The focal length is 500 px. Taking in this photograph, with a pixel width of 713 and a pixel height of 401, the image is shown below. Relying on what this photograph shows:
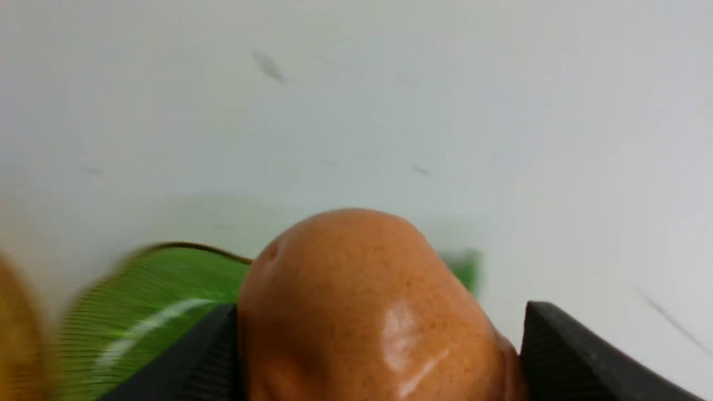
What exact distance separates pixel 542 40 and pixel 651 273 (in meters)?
0.126

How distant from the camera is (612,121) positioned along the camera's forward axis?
25.0 centimetres

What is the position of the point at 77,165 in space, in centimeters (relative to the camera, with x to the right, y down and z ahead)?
(-18.3, -2.8, 32.1)

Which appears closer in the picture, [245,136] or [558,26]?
[558,26]

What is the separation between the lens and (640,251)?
9.73 inches

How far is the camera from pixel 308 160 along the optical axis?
286mm

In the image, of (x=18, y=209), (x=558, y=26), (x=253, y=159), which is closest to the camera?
(x=558, y=26)

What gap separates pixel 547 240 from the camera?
0.257 metres

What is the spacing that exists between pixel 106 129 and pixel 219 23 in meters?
0.098

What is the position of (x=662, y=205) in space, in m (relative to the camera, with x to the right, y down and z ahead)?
(0.142, -0.002, 0.245)

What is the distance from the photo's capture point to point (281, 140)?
289 mm

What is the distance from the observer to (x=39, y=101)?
325mm

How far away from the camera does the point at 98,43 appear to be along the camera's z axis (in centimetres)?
31.2

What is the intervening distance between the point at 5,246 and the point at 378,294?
346 millimetres

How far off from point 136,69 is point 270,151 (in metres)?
0.100

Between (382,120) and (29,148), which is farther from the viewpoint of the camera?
(29,148)

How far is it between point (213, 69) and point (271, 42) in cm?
3.9

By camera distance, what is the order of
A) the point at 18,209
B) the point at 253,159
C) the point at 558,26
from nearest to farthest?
the point at 558,26
the point at 253,159
the point at 18,209

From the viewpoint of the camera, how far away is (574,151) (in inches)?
9.99

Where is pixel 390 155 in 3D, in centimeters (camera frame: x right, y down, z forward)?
(1.3, -3.0, 27.5)

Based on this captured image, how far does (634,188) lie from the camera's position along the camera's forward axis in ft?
0.813

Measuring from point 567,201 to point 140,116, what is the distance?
0.821ft

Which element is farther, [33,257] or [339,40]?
[33,257]
